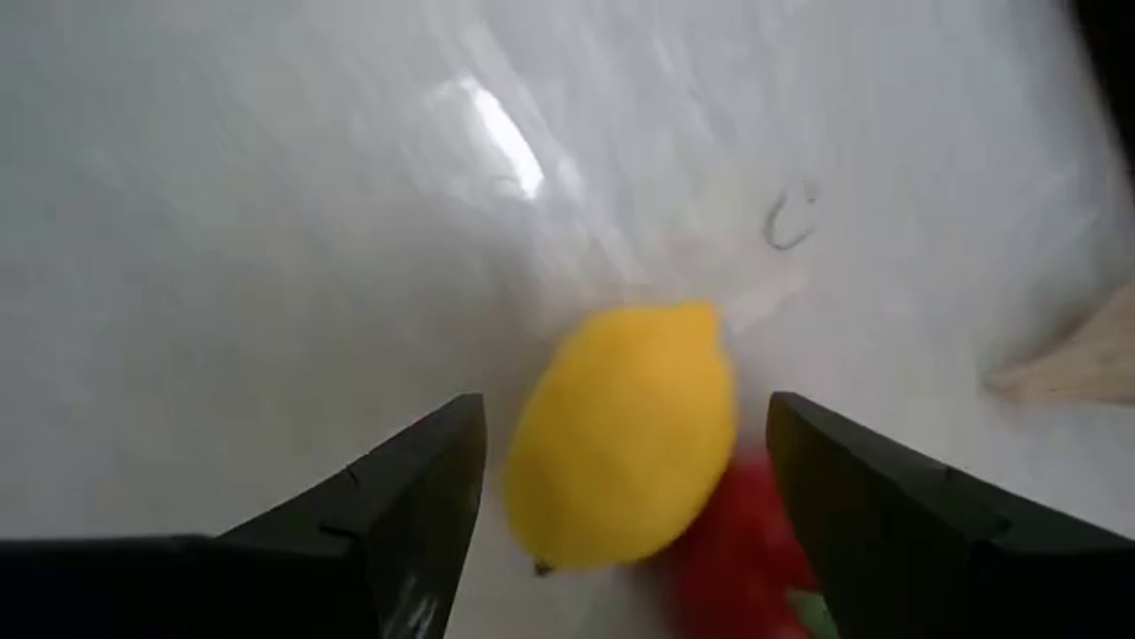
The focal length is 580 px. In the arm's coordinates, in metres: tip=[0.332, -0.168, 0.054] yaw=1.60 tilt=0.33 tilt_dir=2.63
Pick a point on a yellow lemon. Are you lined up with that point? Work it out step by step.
Yellow lemon: at (625, 435)
Where the gripper would land: (618, 411)
Gap right in the picture ≈ 0.001 m
Gap up in the picture ≈ -0.005 m
Picture right, in the arm's axes = (cos(yaw), sin(yaw)) = (cos(1.60), sin(1.60)) = (-0.029, 1.000)
Picture up, in the arm's axes = (-sin(yaw), cos(yaw)) = (-1.000, -0.029)
Move = gap right * picture right + gap up * picture up = 0.001 * (-0.029, 1.000) + (-0.005) * (-1.000, -0.029) = (0.005, 0.001) m
Target = tip + move = (0.332, -0.168) + (0.005, 0.001) = (0.337, -0.167) m
Distance to move = sqrt(0.005^2 + 0.001^2) = 0.005 m
Lined up (within 0.02 m)? 0.005 < 0.02, so yes
